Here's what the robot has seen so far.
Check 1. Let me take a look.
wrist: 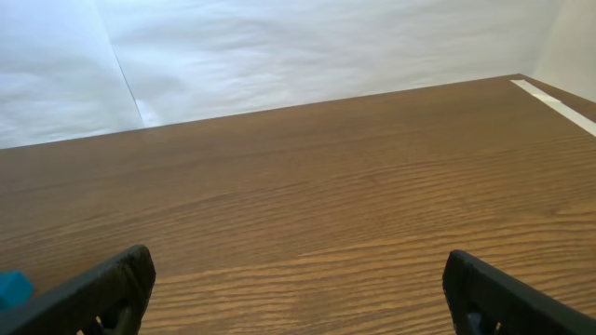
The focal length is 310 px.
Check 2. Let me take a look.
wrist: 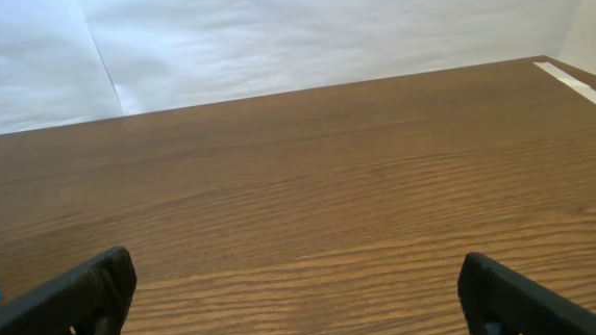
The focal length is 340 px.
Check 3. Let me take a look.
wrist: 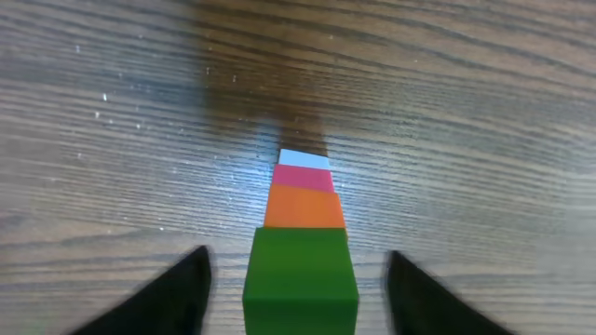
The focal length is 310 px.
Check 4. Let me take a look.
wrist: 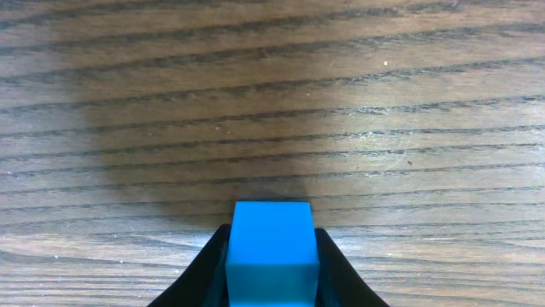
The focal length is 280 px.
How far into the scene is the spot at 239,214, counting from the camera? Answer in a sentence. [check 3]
The distance from the camera to the spot at 239,214 is 7.1 inches.
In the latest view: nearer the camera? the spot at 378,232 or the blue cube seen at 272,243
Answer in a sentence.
Between the spot at 378,232 and the blue cube seen at 272,243, the lens is nearest to the blue cube seen at 272,243.
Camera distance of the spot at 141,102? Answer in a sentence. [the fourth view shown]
Looking through the camera, the spot at 141,102 is about 3.2 inches away.
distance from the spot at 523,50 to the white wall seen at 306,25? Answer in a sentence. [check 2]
The straight-line distance between the spot at 523,50 and the white wall seen at 306,25 is 16.9 inches.
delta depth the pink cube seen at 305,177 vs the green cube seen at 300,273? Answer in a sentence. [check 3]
The depth of the pink cube seen at 305,177 exceeds that of the green cube seen at 300,273 by 2.2 inches.
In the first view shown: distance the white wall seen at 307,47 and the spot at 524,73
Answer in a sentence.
Going straight from the white wall seen at 307,47 to the spot at 524,73 covers 19.4 inches.
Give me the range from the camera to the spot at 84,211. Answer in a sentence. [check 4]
As far as I can tell, the spot at 84,211 is 3.9 inches from the camera.
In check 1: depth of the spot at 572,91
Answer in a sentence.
From the lens, the spot at 572,91 is about 23.4 inches away.
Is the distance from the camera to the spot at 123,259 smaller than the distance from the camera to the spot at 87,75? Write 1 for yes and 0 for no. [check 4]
0
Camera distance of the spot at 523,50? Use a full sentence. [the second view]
The camera's distance to the spot at 523,50 comes out to 25.6 inches.
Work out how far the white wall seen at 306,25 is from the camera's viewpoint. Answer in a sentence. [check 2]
The camera is separated from the white wall seen at 306,25 by 22.2 inches.
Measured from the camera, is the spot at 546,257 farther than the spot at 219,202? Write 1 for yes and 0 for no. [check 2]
0
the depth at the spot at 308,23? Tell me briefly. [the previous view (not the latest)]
The depth of the spot at 308,23 is 5.3 inches.
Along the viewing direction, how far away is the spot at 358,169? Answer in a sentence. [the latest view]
Measured from the camera, the spot at 358,169 is 3.6 inches away.
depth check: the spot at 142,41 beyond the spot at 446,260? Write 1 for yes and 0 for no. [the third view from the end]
1
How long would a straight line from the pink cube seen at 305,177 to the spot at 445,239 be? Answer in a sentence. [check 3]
The 3D distance between the pink cube seen at 305,177 and the spot at 445,239 comes to 4.4 inches.
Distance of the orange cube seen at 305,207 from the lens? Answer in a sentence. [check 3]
The range from the camera to the orange cube seen at 305,207 is 4.3 inches.
